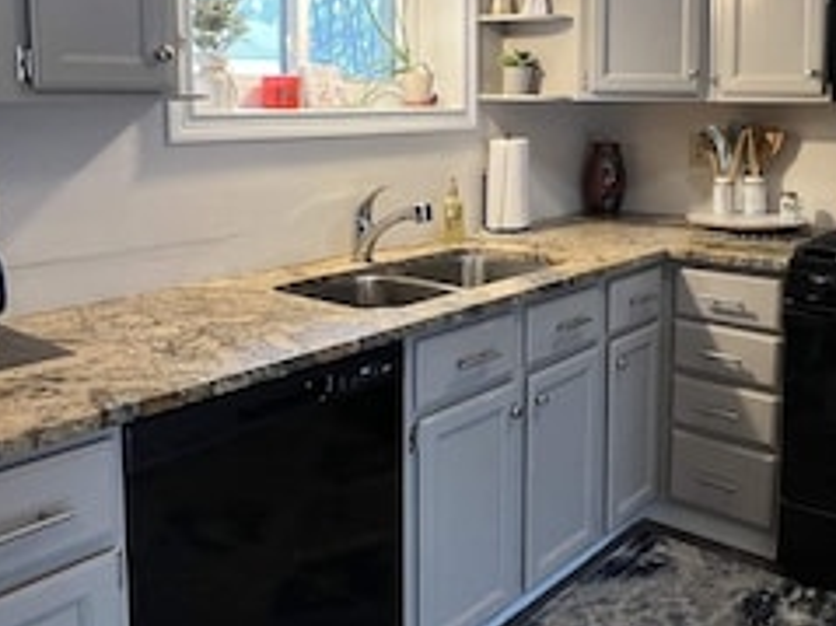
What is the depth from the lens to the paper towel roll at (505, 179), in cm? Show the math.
Edge pixels: (508, 136), (508, 232)
Physical size parallel to the image plane ≈ 32.1 cm
Size in the image = 232 − 136 = 96 px
Focal length ≈ 930 px
Distance = focal length × physical size ÷ size in the image = 930 × 32.1 ÷ 96 = 311.0 cm
